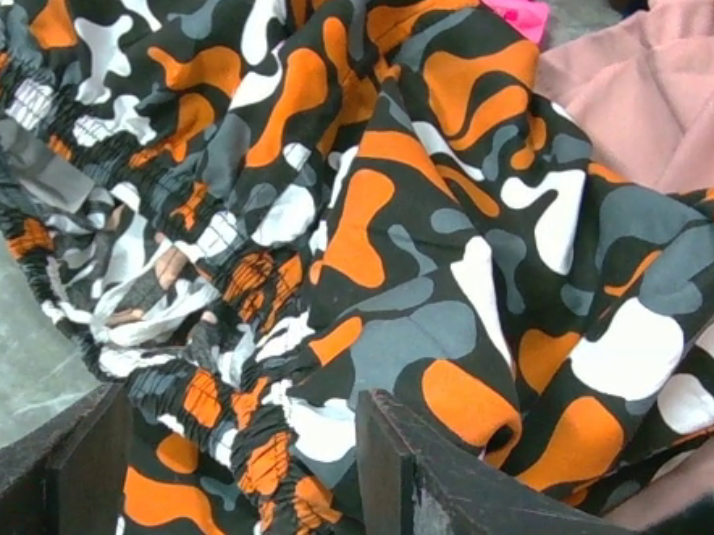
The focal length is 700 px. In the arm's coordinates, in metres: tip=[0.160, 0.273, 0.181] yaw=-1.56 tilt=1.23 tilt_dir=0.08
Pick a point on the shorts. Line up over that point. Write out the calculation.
Shorts: at (348, 176)
Where the gripper would land: (295, 453)
Error right in the image ≈ 0.019 m
Error up in the image ≈ 0.099 m
Image right, in the arm's axes = (cos(yaw), sin(yaw)) = (cos(-1.56), sin(-1.56)) = (0.011, -1.000)
Image up, in the arm's axes = (-sin(yaw), cos(yaw)) = (1.000, 0.011)
Move = error right · image right + error up · image up = 0.019 · (0.011, -1.000) + 0.099 · (1.000, 0.011) = (0.099, -0.018) m
New position = tip + move = (0.160, 0.273) + (0.099, -0.018) = (0.259, 0.255) m
Length of the move = √(0.099² + (-0.018)²) = 0.101 m
Lined up already (within 0.02 m)? 0.101 ≥ 0.02, so no
